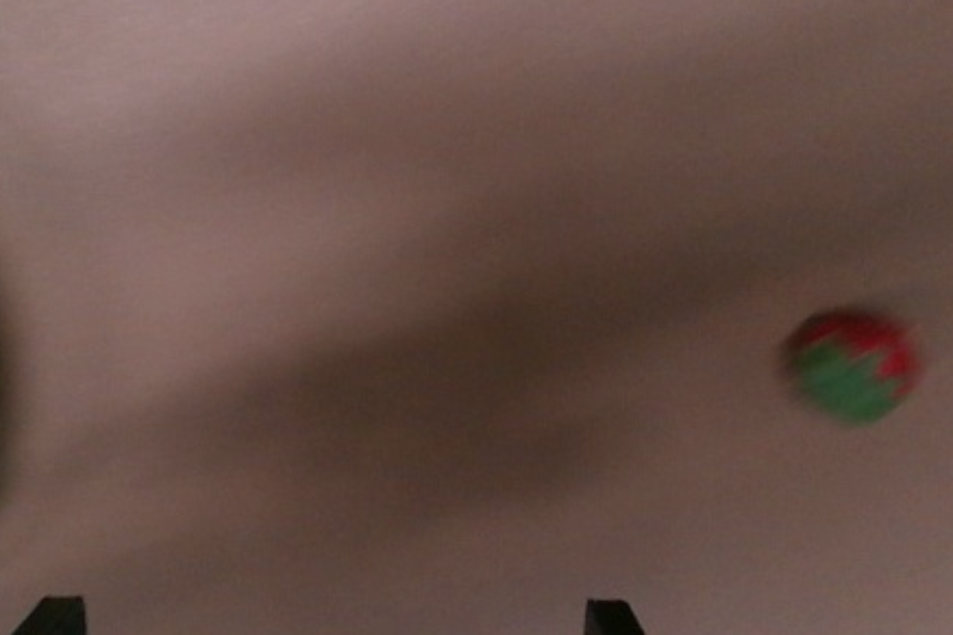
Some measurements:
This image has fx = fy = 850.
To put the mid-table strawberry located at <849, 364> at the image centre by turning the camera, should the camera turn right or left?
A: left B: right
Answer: B: right
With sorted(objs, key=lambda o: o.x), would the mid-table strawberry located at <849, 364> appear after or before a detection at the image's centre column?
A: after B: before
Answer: A: after
